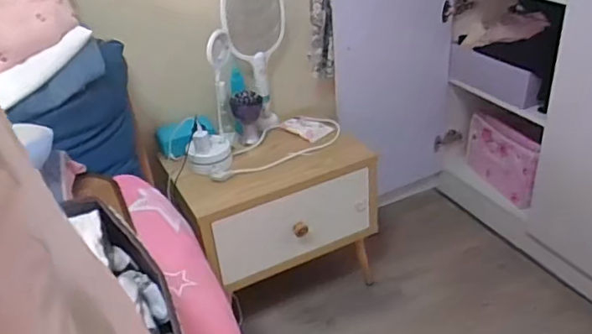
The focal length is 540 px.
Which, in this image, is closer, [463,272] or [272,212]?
[272,212]

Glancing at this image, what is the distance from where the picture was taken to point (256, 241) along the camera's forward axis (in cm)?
133.3

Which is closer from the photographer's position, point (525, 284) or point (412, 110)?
point (525, 284)

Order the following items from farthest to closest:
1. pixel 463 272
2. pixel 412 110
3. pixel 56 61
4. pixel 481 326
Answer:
pixel 412 110, pixel 463 272, pixel 481 326, pixel 56 61

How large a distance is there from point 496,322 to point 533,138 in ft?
1.665

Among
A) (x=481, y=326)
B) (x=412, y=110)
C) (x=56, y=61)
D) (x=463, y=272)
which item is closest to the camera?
(x=56, y=61)

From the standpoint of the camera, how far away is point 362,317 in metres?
1.467

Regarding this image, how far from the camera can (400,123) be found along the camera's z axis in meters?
1.700

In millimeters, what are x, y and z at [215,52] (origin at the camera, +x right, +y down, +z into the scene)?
(-184, -263, 1239)

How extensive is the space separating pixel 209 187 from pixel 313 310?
19.02 inches

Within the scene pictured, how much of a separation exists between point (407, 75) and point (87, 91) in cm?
95.0

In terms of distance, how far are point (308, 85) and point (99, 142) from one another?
593 millimetres

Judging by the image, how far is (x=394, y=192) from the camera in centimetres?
181.1

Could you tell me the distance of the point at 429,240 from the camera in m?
1.641

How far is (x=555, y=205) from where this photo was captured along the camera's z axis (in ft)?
4.844

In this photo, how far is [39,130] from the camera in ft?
3.064

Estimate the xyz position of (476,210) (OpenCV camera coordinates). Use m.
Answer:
(0.591, 0.141, 1.764)

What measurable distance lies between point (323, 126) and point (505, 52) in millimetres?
551

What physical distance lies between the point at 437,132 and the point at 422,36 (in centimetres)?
33.0

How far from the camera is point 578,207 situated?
4.629 feet

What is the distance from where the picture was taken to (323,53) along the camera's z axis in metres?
1.459

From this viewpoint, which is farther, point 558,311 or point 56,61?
point 558,311

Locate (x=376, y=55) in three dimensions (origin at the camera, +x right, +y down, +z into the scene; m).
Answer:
(0.240, -0.333, 1.618)
